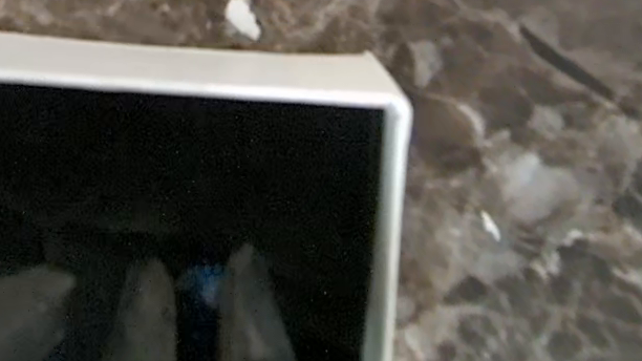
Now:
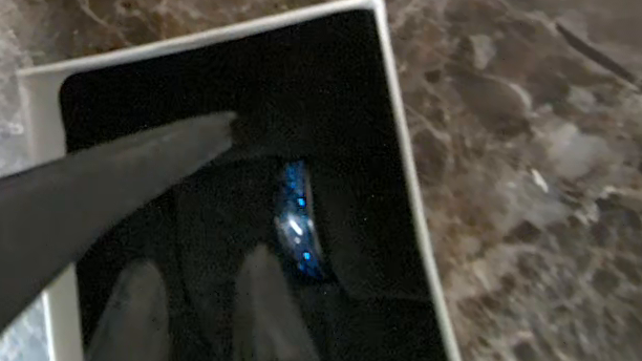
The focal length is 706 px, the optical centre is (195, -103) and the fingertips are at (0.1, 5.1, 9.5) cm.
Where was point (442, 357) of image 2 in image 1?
out of view
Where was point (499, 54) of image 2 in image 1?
[446, 66]
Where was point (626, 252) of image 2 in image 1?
[591, 309]
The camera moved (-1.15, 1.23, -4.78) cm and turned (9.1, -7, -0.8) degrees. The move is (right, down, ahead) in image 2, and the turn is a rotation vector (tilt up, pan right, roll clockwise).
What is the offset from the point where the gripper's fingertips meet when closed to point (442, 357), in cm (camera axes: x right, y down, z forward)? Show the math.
Match in image 1: out of view, so can't triangulate
Depth ≈ 13.6 cm
Right of the camera ≈ 4.8 cm
Down from the camera ≈ 8.3 cm
Offset = (right, down, depth) − fingertips = (4.8, 8.3, 13.6) − (0.1, 5.1, 9.5) = (4.7, 3.2, 4.1) cm
Between the fingers? no
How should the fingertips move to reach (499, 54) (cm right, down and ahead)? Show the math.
Match in image 1: (446, 66)
Lens distortion: small
Corrected for the turn = (446, 66) rotated by (-9.1, 7, 0.8) degrees = (562, 208)
Disparity in y = 208 − 54 = 154 px
Pixels from centre = 208 − (-103) = 311 px
Depth = (focal length × move down − pixels from centre × move ahead) ÷ disparity = (706 × 1.23 − 311 × (-4.78)) ÷ 154 = (868.38 − (-1486.58)) ÷ 154 = 2354.96 ÷ 154 = 15.3 cm
Right of the camera ≈ 6.6 cm
Down from the camera ≈ 3.2 cm
Offset = (right, down, depth) − fingertips = (6.6, 3.2, 15.3) − (0.1, 5.1, 9.5) = (6.5, -1.9, 5.8) cm
Between the fingers? no
